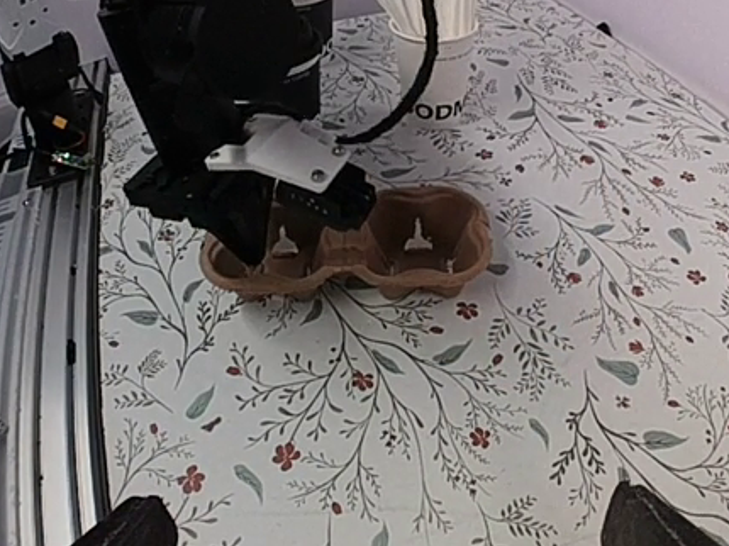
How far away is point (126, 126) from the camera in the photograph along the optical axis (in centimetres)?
63.9

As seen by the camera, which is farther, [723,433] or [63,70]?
[63,70]

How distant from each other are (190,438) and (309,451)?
8.1 centimetres

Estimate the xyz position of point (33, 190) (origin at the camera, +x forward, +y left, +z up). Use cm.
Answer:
(56.0, 36.5, 8.5)

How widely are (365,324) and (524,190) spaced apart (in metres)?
0.20

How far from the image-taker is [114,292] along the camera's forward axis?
1.494 ft

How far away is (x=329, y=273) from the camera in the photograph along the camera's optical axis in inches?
16.08

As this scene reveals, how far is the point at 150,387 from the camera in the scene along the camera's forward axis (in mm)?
391

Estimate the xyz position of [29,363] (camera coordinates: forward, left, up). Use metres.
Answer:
(0.405, 0.266, -0.076)

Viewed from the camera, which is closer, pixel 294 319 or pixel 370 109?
pixel 294 319

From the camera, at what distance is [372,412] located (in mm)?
370

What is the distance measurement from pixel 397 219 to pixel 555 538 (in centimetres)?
26.6

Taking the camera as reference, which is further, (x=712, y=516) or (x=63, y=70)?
(x=63, y=70)

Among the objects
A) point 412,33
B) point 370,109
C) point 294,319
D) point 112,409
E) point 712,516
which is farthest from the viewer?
point 370,109

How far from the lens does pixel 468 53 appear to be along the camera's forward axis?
1.716 ft

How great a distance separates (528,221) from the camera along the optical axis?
48.5cm

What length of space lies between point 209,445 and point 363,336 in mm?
133

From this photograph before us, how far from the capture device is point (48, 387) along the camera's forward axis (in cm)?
39.0

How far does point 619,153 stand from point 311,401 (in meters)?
0.40

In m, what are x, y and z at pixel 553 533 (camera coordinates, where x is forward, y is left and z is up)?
(0.305, -0.109, -0.154)

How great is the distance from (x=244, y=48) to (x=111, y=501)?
0.29m

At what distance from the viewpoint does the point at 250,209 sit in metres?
0.35

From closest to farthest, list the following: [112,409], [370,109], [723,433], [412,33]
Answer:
[723,433] → [112,409] → [412,33] → [370,109]
